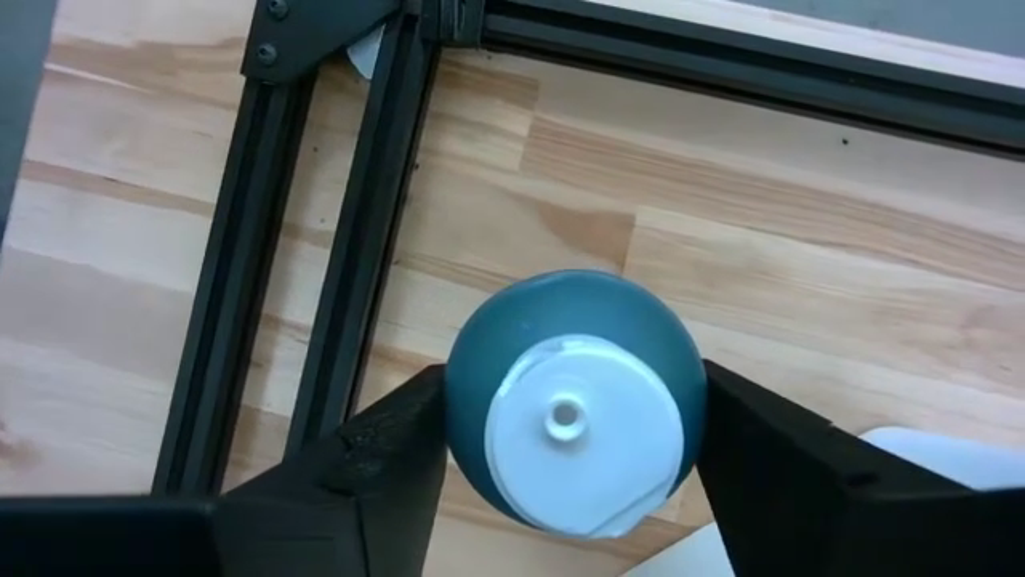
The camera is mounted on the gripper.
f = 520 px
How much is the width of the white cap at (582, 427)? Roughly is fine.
Maybe 0.03 meters.
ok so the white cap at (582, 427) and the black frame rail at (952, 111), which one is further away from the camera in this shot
The black frame rail is the farther one.
